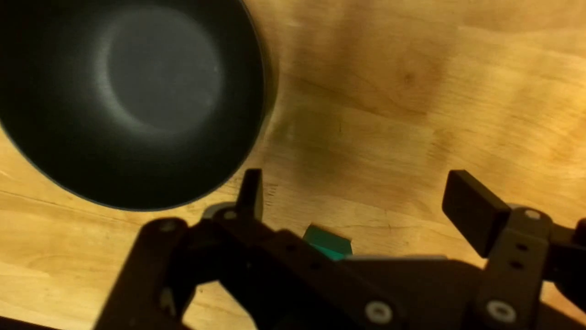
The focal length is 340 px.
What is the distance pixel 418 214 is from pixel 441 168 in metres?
0.043

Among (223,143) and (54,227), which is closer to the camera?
(223,143)

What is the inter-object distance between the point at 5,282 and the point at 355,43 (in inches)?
15.73

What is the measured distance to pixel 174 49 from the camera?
256 millimetres

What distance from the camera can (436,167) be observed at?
274mm

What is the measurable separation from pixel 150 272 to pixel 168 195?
0.519 ft

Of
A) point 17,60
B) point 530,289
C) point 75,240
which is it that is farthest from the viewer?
point 75,240

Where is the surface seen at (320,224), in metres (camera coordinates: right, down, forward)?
(0.023, 0.051, 0.296)

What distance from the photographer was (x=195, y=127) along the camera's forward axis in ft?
0.889

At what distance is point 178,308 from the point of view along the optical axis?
0.305ft

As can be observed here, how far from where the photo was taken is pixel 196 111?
26.8cm

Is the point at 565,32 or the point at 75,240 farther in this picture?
the point at 75,240

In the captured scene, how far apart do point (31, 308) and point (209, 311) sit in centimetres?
18.3

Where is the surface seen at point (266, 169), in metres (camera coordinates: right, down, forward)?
(-0.024, 0.002, 0.283)

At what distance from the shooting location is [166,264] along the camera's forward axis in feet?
0.291

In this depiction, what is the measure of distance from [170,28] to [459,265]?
24.8cm

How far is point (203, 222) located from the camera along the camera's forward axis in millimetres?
119

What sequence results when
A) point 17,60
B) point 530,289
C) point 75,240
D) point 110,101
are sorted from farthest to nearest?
point 75,240 → point 110,101 → point 17,60 → point 530,289

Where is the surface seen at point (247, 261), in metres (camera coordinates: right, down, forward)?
(-0.014, 0.027, 0.097)

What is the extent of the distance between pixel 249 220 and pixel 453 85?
21.3 cm

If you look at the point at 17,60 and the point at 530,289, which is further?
the point at 17,60

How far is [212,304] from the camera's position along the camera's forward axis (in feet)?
1.079

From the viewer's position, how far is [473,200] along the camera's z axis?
137 millimetres
